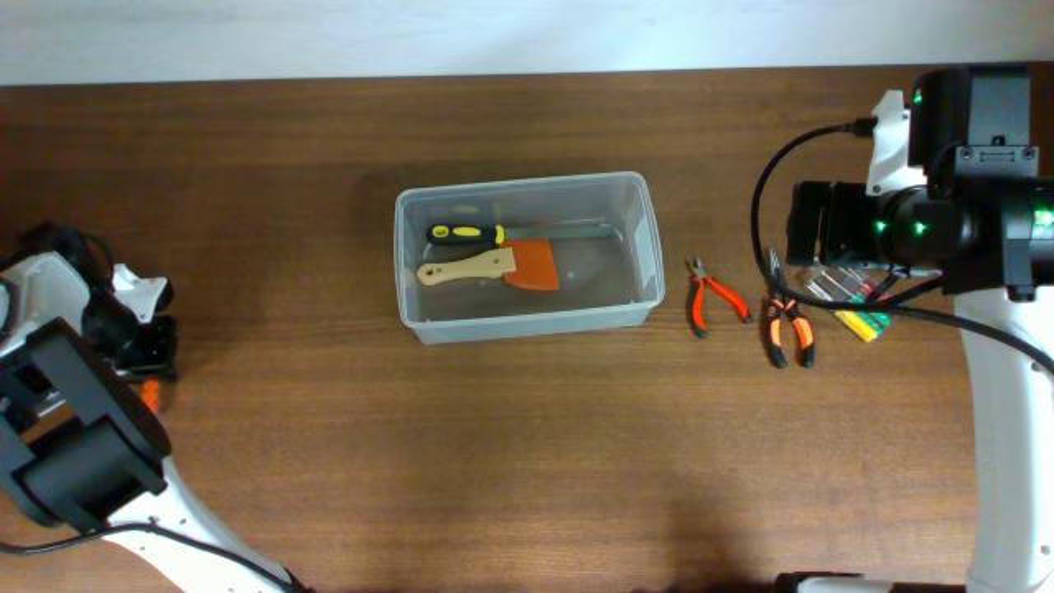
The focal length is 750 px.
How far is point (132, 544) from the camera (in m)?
0.563
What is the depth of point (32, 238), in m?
0.768
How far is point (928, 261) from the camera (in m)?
0.496
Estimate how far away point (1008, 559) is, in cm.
39.7
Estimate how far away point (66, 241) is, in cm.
70.4
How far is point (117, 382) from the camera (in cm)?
55.1
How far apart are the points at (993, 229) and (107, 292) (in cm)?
76.5
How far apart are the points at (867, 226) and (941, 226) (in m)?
0.137
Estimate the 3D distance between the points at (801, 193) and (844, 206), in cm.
3.5
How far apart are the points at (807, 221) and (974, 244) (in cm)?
19.1
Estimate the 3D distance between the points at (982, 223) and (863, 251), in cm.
17.4
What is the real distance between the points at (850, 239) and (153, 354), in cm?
72.2
